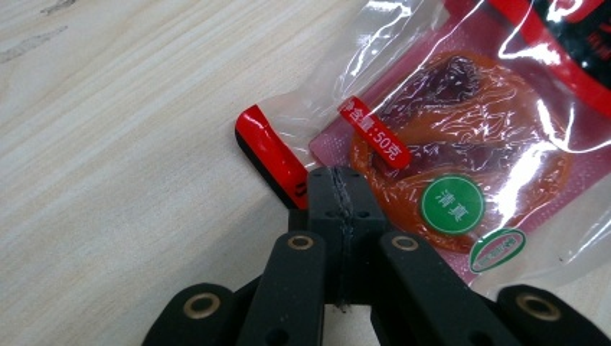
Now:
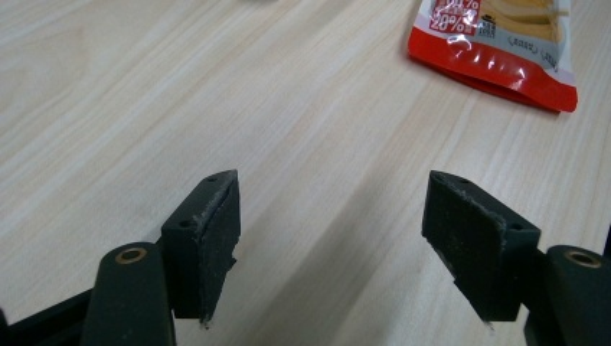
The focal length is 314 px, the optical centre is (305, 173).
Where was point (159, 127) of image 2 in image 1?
[323, 19]
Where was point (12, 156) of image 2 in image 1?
[201, 23]
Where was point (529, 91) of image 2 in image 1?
out of view
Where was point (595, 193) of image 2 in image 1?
out of view
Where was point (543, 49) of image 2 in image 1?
out of view
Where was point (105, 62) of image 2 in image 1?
out of view
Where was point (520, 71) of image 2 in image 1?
out of view
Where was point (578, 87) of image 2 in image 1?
out of view
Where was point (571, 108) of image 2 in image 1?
out of view
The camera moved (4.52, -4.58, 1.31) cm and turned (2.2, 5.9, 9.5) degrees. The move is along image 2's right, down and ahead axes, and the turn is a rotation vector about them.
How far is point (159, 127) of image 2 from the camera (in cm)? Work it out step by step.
Match in image 1: (323, 19)
Lens distortion: small
Without the rotation = (323, 19) rotated by (-2.2, -5.9, -9.5) degrees = (266, 35)
Disparity in x = 266 - 159 = 107 px
Pixels from centre = 266 - 305 = -39 px
Depth = (focal length * move right - pixels from centre * move ahead) / disparity = (314 * 4.52 - (-39) * 1.31) / 107 = (1419.28 - (-51.09)) / 107 = 1470.37 / 107 = 13.7 cm
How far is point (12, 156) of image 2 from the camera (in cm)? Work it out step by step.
Match in image 1: (201, 23)
Lens distortion: small
Without the rotation = (201, 23) rotated by (-2.2, -5.9, -9.5) degrees = (142, 54)
Disparity in x = 142 - 12 = 130 px
Pixels from centre = 142 - 305 = -163 px
Depth = (focal length * move right - pixels from centre * move ahead) / disparity = (314 * 4.52 - (-163) * 1.31) / 130 = (1419.28 - (-213.53)) / 130 = 1632.81 / 130 = 12.6 cm
